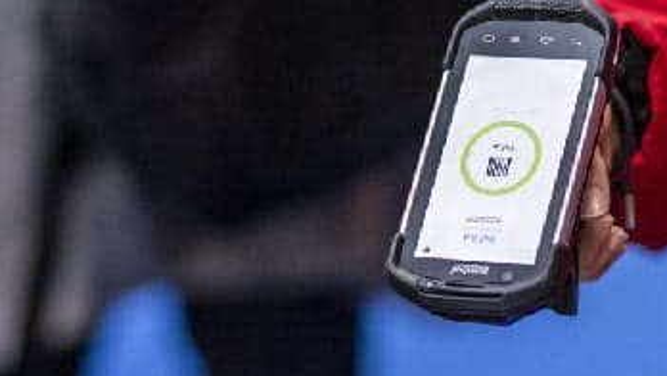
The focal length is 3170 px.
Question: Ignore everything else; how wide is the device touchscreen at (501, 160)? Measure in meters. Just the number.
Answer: 0.05

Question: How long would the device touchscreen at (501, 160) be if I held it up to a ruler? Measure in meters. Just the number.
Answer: 0.10

